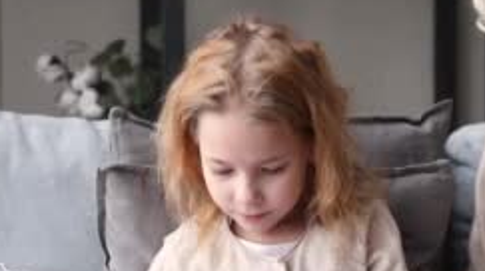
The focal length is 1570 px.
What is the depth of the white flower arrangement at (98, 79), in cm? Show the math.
Edge pixels: (39, 76), (159, 79)
Actual size ≈ 25.5 cm
Size in the image = sqrt((159 - 39)^2 + (79 - 76)^2) = 120 px
Distance from the camera = focal length * actual size / size in the image = 1570 * 25.5 / 120 = 333.6 cm
